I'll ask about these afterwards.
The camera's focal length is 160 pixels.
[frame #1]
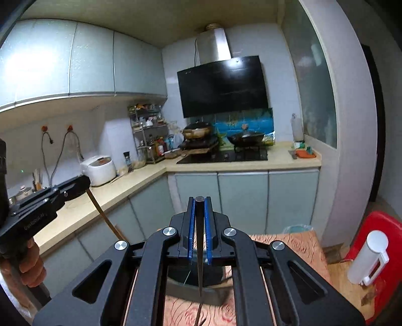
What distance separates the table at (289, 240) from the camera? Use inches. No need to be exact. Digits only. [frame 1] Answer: 17
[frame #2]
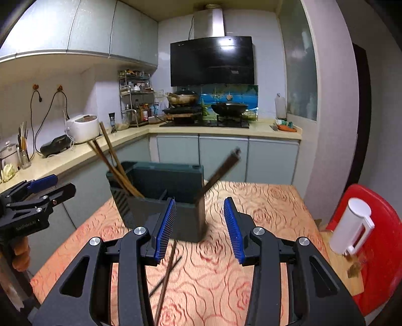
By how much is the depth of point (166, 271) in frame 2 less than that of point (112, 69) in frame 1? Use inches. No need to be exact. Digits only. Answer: 27
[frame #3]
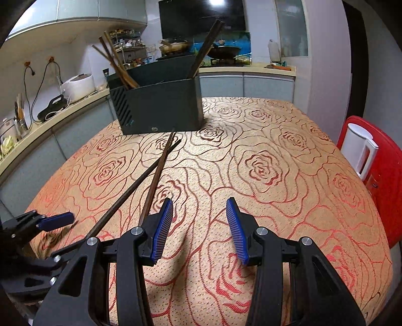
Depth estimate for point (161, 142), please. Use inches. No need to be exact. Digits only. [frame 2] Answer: 49
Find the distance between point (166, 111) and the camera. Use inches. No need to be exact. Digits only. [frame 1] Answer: 68
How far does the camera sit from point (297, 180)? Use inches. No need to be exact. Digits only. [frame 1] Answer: 36
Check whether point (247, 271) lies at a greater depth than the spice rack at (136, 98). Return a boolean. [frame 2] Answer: false
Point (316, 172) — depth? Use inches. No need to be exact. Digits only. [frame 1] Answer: 33
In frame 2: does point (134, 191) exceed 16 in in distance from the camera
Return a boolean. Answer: false
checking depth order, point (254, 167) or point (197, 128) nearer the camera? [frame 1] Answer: point (254, 167)
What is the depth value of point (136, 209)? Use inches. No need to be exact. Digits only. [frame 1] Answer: 37
